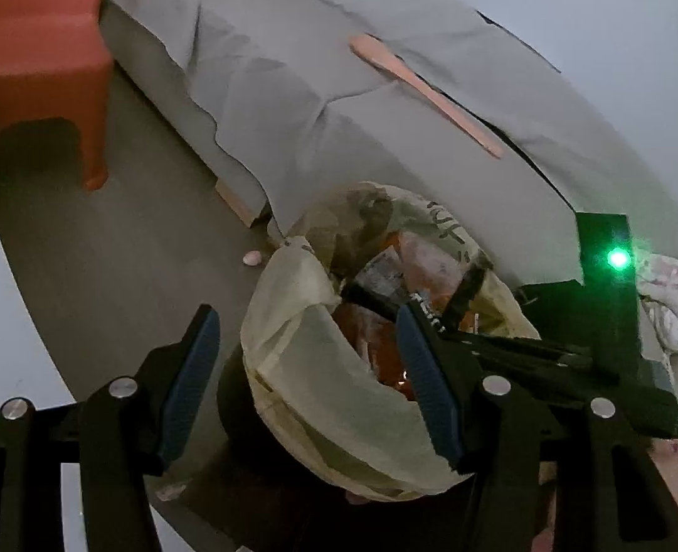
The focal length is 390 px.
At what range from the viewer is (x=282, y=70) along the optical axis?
0.649 metres

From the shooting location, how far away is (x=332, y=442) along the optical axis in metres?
0.233

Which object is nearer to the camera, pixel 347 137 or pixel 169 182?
pixel 347 137

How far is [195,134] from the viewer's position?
0.875 metres

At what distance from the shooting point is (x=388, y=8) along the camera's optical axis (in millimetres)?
1028

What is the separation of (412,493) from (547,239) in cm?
62.2

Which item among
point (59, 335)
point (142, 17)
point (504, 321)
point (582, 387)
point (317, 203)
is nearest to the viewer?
point (582, 387)

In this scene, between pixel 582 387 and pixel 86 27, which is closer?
pixel 582 387

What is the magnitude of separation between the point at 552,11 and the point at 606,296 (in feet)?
4.422

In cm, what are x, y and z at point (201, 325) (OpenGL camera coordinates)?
(-3.7, -1.4, -10.0)

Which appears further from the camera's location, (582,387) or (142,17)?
(142,17)

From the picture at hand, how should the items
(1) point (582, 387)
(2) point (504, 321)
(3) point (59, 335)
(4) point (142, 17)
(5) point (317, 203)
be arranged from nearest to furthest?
(1) point (582, 387), (5) point (317, 203), (2) point (504, 321), (3) point (59, 335), (4) point (142, 17)

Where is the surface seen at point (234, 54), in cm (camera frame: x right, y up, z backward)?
(-21.2, 45.4, -68.3)

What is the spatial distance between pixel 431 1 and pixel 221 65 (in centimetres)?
74.0

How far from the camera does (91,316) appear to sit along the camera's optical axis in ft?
2.010

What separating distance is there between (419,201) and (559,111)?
0.903 metres

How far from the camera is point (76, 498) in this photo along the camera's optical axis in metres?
0.163

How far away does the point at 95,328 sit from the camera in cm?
60.7

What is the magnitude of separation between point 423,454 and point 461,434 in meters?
0.150

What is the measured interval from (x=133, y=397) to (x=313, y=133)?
0.658 meters

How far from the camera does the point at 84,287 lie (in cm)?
63.1

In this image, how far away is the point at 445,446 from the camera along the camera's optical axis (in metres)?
0.080

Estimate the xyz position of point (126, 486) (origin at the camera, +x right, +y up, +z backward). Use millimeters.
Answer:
(-34, -38, -51)
